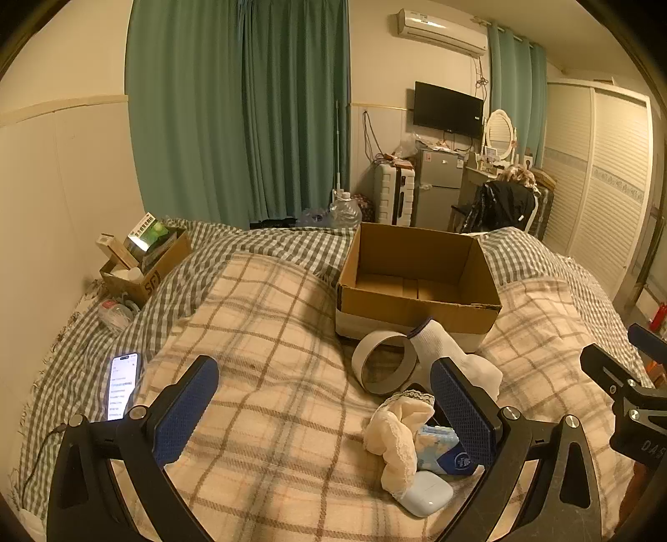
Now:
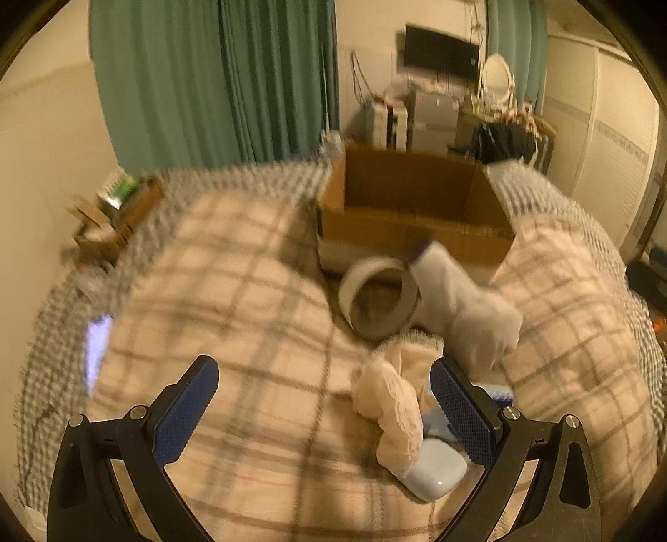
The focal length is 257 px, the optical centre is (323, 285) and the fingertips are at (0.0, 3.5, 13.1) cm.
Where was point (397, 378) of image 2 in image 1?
[398, 423]
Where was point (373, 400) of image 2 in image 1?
[379, 441]
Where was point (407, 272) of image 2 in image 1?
[409, 341]
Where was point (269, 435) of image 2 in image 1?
[299, 464]
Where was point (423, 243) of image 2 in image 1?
[423, 316]
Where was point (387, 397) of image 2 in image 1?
[390, 437]
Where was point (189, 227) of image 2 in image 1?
[221, 287]
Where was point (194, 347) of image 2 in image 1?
[233, 394]
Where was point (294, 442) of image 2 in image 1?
[318, 470]
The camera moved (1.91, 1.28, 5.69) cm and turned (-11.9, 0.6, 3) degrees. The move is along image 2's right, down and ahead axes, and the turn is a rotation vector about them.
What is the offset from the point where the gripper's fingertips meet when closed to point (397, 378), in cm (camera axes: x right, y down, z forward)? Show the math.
Match in image 1: (398, 423)
Lens distortion: too large to triangulate
Depth ≈ 14.7 cm
Right of the camera ≈ 4.6 cm
Down from the camera ≈ 5.8 cm
Offset = (right, down, depth) − fingertips = (4.6, 5.8, 14.7) − (0.0, 3.5, 13.1) = (4.6, 2.3, 1.6) cm
Would closing now pinch that exact spot? no
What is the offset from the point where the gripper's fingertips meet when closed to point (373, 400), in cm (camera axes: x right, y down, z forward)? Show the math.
Match in image 1: (379, 441)
Lens distortion: too large to triangulate
Depth ≈ 15.5 cm
Right of the camera ≈ 3.3 cm
Down from the camera ≈ 7.6 cm
Offset = (right, down, depth) − fingertips = (3.3, 7.6, 15.5) − (0.0, 3.5, 13.1) = (3.3, 4.1, 2.4) cm
Would closing now pinch that exact spot? no
